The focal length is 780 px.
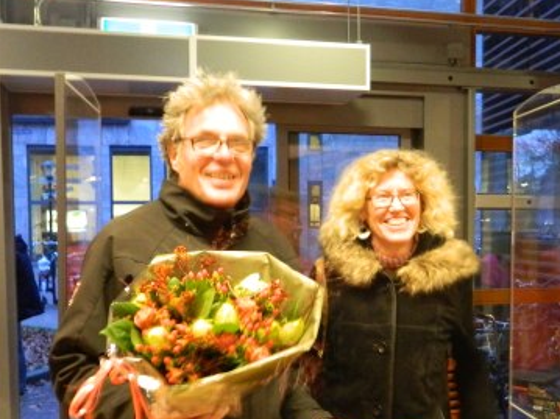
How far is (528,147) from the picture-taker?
8.62 feet

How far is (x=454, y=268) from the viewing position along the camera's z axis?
1.87 metres

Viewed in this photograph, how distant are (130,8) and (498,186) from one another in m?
2.57

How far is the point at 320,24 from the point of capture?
4.99 m

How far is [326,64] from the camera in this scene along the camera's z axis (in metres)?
4.49

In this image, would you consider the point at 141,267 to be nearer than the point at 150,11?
Yes

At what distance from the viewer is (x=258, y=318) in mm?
1319

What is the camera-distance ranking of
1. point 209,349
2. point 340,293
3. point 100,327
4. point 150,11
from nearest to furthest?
1. point 209,349
2. point 100,327
3. point 340,293
4. point 150,11

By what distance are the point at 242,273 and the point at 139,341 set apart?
289 millimetres

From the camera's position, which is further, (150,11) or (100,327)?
(150,11)

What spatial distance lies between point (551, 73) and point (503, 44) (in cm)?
39

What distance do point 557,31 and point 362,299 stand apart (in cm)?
396

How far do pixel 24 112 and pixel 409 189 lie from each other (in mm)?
3408

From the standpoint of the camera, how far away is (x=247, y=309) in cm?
132

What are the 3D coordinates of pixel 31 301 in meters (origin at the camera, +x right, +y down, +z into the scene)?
(-1.43, 0.54, 4.68)

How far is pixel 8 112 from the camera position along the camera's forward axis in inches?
185

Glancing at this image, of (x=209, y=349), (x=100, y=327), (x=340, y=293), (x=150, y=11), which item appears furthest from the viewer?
(x=150, y=11)

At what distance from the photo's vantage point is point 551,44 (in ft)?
17.3

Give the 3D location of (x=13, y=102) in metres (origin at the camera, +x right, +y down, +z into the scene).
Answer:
(-1.52, -0.60, 4.77)

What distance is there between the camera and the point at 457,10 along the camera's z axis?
5.24m

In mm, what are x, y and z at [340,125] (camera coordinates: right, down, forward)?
(402, -542, 5156)

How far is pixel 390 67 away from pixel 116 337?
4053 mm

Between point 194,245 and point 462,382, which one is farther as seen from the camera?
point 462,382
